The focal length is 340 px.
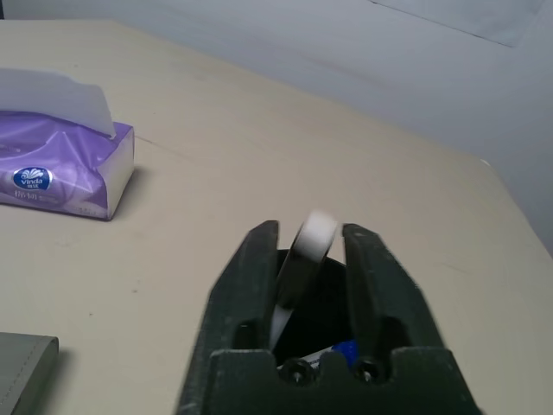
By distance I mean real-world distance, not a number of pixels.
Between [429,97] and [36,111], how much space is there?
51.55 inches

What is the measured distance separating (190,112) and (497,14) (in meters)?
1.099

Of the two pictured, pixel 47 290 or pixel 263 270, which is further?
pixel 47 290

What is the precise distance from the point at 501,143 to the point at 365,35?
2.161 feet

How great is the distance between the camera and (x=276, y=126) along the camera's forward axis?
68.6 centimetres

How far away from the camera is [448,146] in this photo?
1347 mm

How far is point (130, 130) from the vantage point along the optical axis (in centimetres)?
35.7

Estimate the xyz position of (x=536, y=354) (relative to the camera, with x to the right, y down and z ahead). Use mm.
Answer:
(271, 156, 352)

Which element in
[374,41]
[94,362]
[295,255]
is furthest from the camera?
[374,41]

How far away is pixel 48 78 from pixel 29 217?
0.400 ft

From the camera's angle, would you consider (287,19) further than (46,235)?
Yes

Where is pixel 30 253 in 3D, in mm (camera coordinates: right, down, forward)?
(-196, 40, 268)

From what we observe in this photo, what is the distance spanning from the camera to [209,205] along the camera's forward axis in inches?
15.60

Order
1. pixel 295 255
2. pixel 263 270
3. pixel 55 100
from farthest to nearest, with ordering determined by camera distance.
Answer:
pixel 55 100 > pixel 295 255 > pixel 263 270

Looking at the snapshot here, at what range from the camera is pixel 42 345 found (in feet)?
0.614

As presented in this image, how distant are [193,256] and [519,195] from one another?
1491 mm

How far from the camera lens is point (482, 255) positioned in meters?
0.498

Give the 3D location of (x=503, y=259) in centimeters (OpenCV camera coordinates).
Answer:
(34.0, 8.3, 50.5)

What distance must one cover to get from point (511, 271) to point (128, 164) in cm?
52.9

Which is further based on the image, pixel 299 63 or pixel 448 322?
pixel 299 63

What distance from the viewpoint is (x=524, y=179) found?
132.9cm

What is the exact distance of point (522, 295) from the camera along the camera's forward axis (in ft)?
1.442

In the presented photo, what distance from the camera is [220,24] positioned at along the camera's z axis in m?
1.377
